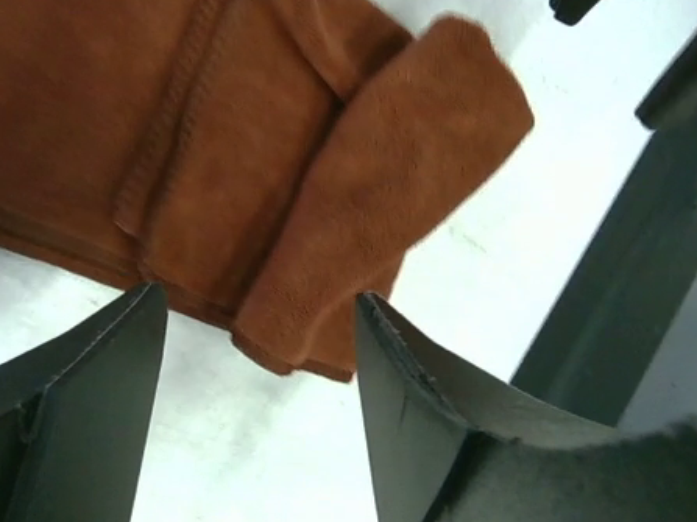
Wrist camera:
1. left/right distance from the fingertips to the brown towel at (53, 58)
left: 7.1 centimetres
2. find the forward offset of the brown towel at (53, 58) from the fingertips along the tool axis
9.2 centimetres
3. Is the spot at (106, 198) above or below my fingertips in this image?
above
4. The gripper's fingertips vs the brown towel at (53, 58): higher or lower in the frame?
lower
